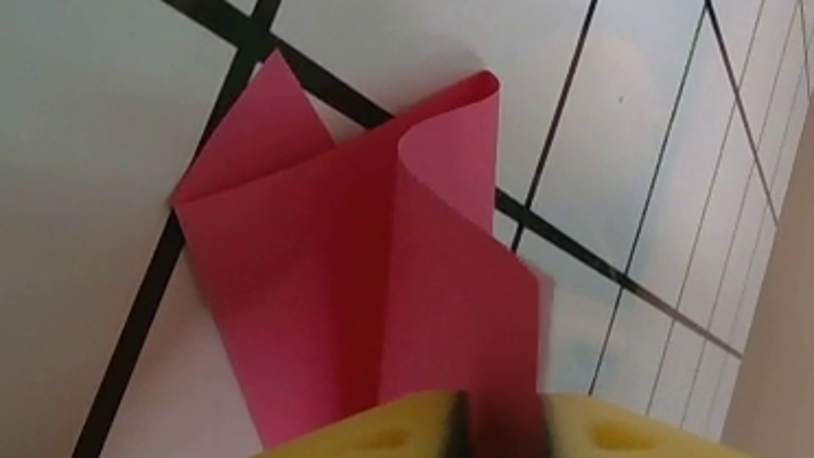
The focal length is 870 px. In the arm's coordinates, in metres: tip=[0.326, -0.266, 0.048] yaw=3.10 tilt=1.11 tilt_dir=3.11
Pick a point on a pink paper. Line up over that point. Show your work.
Pink paper: at (340, 285)
Where the gripper would land: (243, 332)
Gap right in the picture ≈ 0.014 m
Gap up in the picture ≈ 0.000 m
Picture right, in the arm's axes = (cos(yaw), sin(yaw)) = (cos(3.10), sin(3.10)) = (-0.999, 0.042)
Picture up, in the arm's axes = (-sin(yaw), cos(yaw)) = (-0.042, -0.999)
Move = gap right × picture right + gap up × picture up = 0.014 × (-0.999, 0.042) + 0.000 × (-0.042, -0.999) = (-0.014, 0.001) m
Target = tip + move = (0.326, -0.266) + (-0.014, 0.001) = (0.312, -0.265) m
Distance to move = √((-0.014)² + 0.001²) = 0.014 m
Lined up before the move (within 0.02 m)? 0.014 < 0.02, so yes
